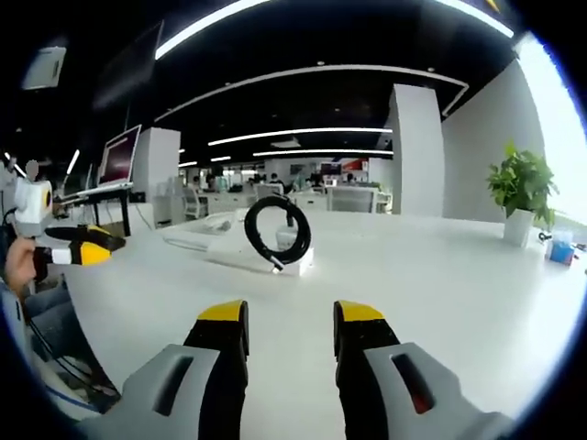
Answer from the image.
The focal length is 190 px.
### Camera distance of point (x=264, y=334) in cm? Digits only.
17.9

### Between point (x=358, y=258) and point (x=326, y=290), which is nearer the lens?
point (x=326, y=290)

### Let me know the depth of point (x=358, y=167). I need it in cm. Digits only.
488.5

### Of point (x=174, y=148) and point (x=232, y=233), which lies nearer to the camera?
point (x=232, y=233)

### what is distance of point (x=169, y=144) to the camera
I need it in cm. Digits only.
393.2

### Tell me how far it is between point (x=358, y=167) and point (x=358, y=258). I need it in cm. Digits only.
494.8

### Kindly provide the distance between point (x=169, y=144) and point (x=264, y=334). I need it in cm. Digits only.
525.3

